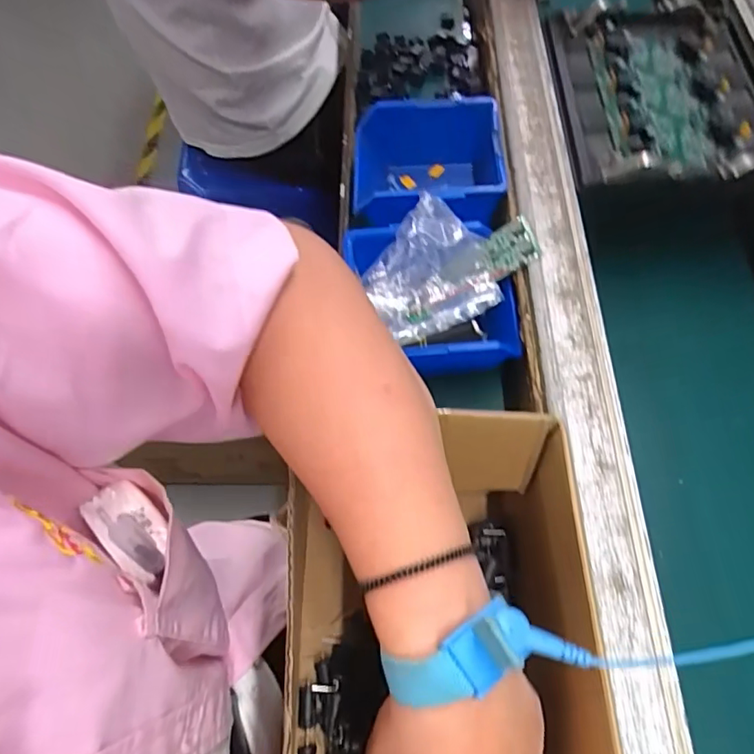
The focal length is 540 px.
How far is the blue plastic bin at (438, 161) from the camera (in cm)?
51.6
